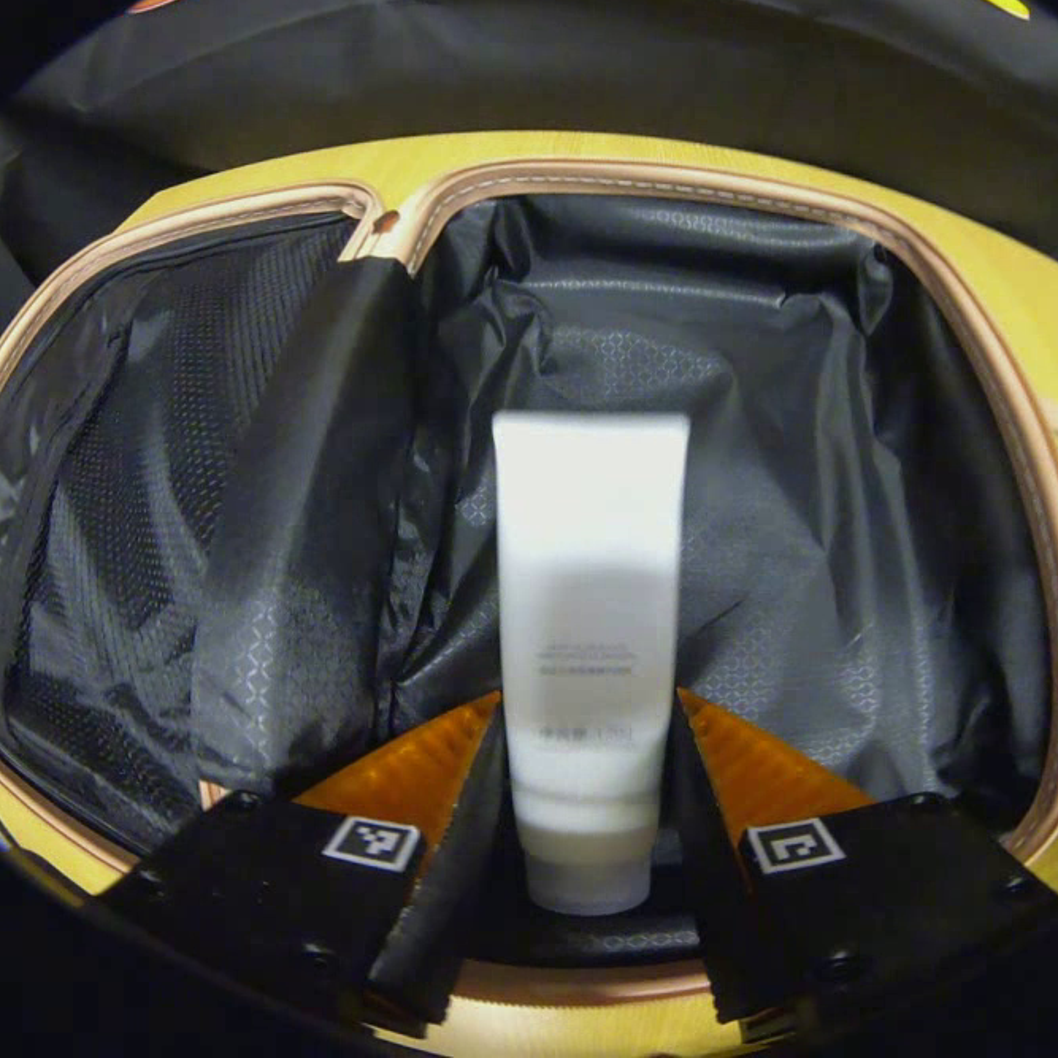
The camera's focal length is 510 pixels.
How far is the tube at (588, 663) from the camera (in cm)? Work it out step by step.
Physical span ≈ 4.2 cm
Endpoints: (501, 662), (673, 665)
Span in pixels = √((673 − 501)² + (665 − 662)²) = 172 px
Distance = focal length × physical span ÷ span in pixels = 510 × 4.2 ÷ 172 = 12.5 cm
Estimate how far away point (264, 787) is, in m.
0.07
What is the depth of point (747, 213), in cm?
18.2
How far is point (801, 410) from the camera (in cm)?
19.8
